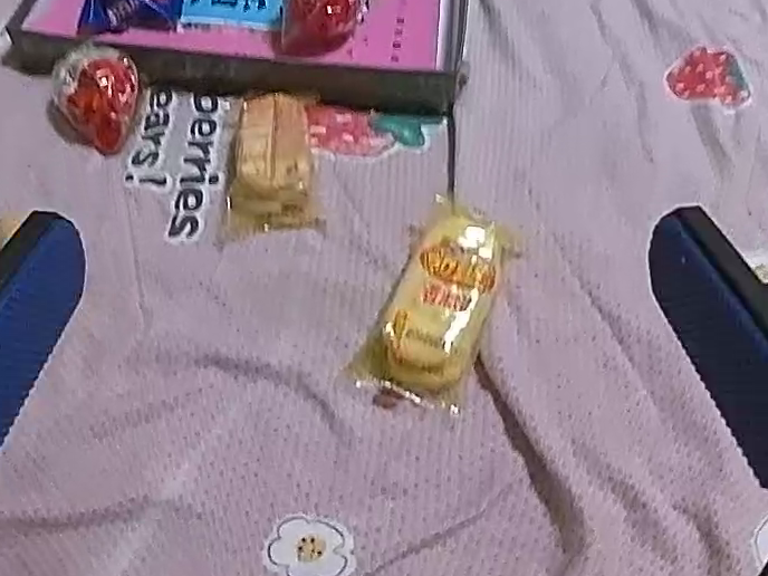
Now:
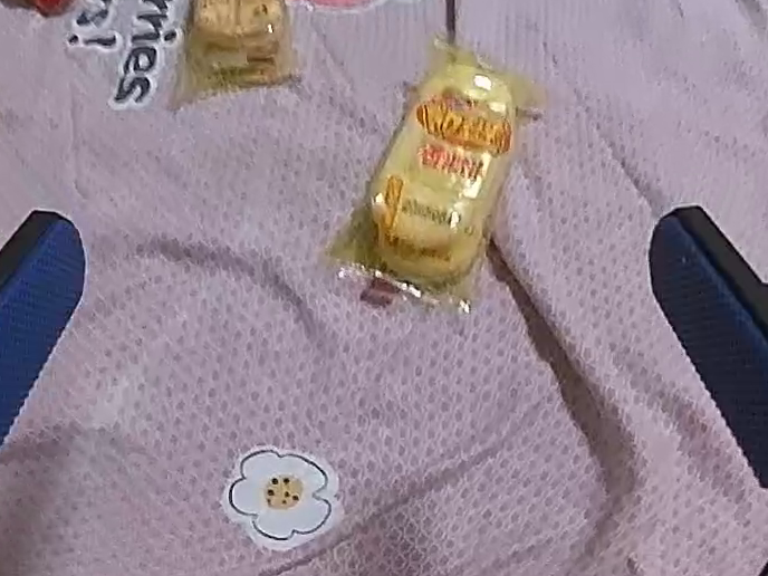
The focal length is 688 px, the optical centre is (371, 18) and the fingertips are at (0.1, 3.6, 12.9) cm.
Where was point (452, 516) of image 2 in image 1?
[441, 568]
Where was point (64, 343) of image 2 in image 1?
[136, 433]
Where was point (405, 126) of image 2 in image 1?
[410, 267]
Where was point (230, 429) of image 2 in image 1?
[269, 501]
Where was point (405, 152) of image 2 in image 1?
[410, 289]
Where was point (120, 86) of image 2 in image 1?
[172, 223]
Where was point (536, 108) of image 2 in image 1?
[519, 248]
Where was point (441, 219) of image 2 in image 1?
[437, 344]
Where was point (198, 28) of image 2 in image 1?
[239, 179]
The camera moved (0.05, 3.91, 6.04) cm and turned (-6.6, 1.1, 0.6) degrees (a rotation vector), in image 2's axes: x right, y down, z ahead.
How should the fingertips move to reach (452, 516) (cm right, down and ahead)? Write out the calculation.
Same point in image 1: (441, 568)
Lens distortion: too large to triangulate
Estimated depth ≈ 16.9 cm
Right of the camera ≈ 2.5 cm
Down from the camera ≈ 15.3 cm
Offset = (right, down, depth) - fingertips = (2.5, 15.3, 16.9) - (0.1, 3.6, 12.9) = (2.4, 11.7, 4.0) cm
Between the fingers? no
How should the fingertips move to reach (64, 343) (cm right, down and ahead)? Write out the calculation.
Same point in image 1: (136, 433)
Lens distortion: significant, but it mostly cancels in the depth
Without the rotation = (136, 433) rotated by (6.6, -1.1, -0.6) degrees = (139, 336)
Shift in x = 139 - 64 = 75 px
Pixels from centre = 139 - 371 = -232 px
Depth = (focal length · move right - pixels from centre · move ahead) / shift = (688 · 0.05 - (-232) · 6.04) / 75 = (34.4 - (-1401.28)) / 75 = 1435.68 / 75 = 19.1 cm
Right of the camera ≈ -10.1 cm
Down from the camera ≈ 10.7 cm
Offset = (right, down, depth) - fingertips = (-10.1, 10.7, 19.1) - (0.1, 3.6, 12.9) = (-10.2, 7.1, 6.2) cm
Between the fingers? no
